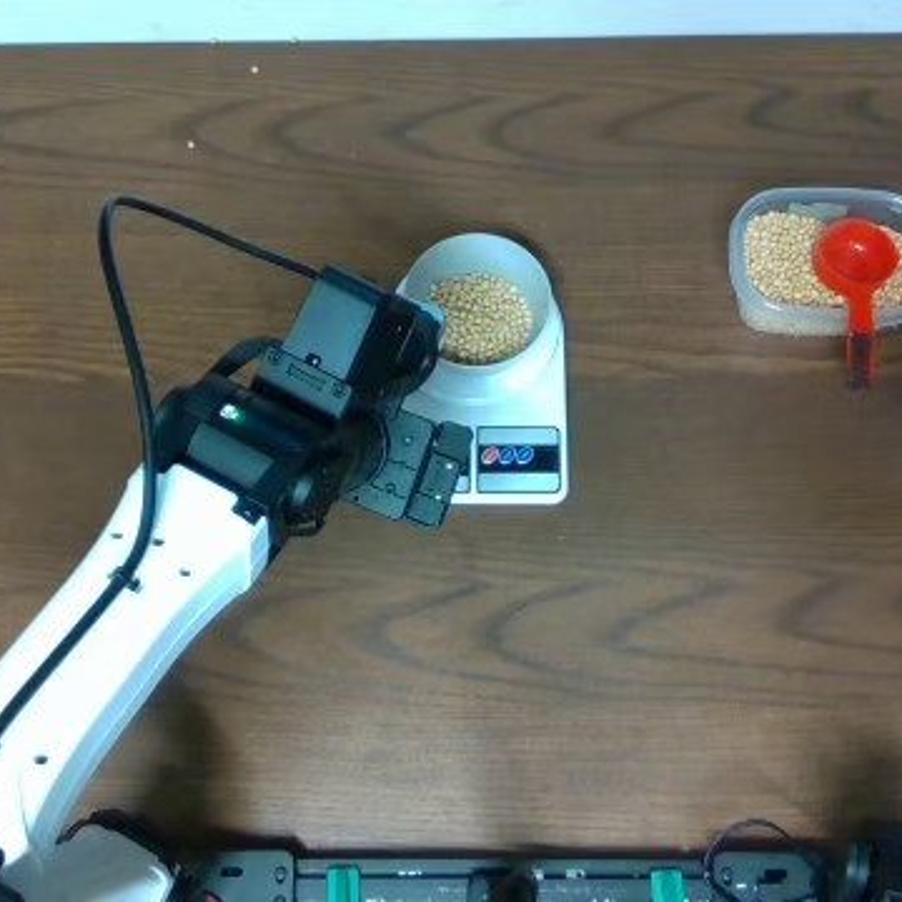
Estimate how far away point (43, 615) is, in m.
0.46
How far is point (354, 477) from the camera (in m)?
0.64
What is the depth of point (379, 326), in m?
0.58
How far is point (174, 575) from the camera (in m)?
0.48
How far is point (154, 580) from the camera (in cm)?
47.3
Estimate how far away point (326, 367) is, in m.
0.57
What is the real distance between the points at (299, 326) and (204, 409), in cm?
7.4
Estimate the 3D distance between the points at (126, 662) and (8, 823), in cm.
7.3
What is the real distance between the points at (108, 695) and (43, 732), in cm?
2.8
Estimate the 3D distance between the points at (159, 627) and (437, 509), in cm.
26.7
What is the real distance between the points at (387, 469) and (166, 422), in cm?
19.9
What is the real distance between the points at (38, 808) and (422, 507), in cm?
33.3
